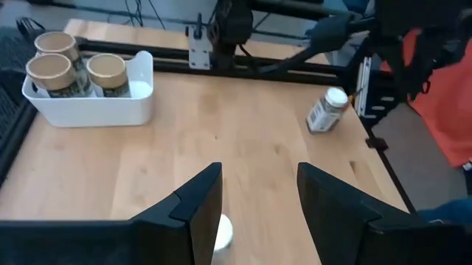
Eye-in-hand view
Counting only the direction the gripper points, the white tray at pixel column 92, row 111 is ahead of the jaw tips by 30.5 centimetres.
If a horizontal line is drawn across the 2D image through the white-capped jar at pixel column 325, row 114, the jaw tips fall below it.
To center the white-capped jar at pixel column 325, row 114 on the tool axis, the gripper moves 17.5 centimetres right and 7.7 centimetres down.
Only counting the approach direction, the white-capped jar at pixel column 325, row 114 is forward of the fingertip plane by 39.6 centimetres.
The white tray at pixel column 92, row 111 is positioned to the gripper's left.
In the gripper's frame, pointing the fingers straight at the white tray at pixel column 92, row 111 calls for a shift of 26.4 centimetres left and 4.7 centimetres down.
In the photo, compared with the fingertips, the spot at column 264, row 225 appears lower.
